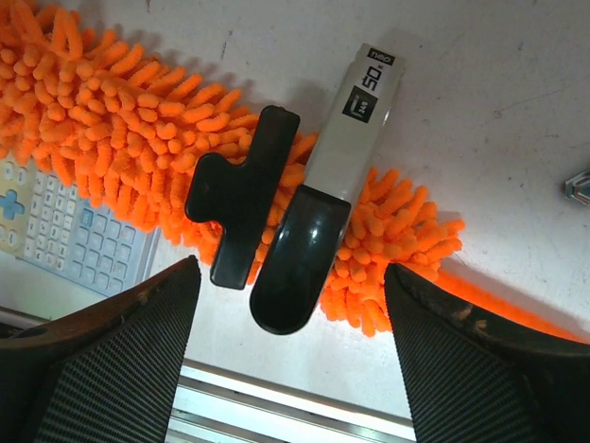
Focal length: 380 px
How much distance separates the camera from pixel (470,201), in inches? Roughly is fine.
About 9 inches.
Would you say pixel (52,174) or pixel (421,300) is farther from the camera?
Pixel (52,174), I'd say.
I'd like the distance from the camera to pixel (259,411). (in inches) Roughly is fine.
About 11 inches from the camera.
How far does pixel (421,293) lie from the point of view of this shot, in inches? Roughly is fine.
Pixel (421,293) sits about 4 inches away.
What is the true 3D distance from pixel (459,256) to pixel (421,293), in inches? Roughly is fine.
Straight line: 5 inches.
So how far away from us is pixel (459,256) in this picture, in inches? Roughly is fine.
Somewhere near 9 inches.
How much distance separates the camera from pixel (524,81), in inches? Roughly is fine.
Around 8 inches.
